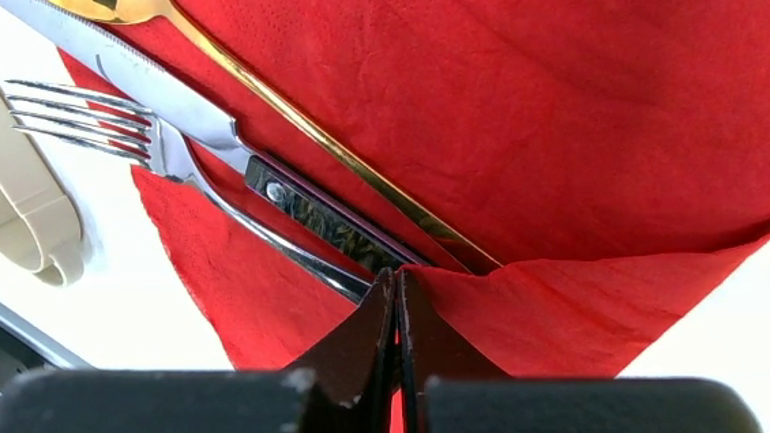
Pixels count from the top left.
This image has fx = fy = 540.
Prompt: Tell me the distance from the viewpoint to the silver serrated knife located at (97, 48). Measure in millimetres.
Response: 162 mm

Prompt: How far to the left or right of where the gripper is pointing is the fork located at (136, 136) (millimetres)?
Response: left by 89 mm

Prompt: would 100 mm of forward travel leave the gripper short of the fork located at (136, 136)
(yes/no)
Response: no

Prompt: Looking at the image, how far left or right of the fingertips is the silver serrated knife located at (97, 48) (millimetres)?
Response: left by 92 mm

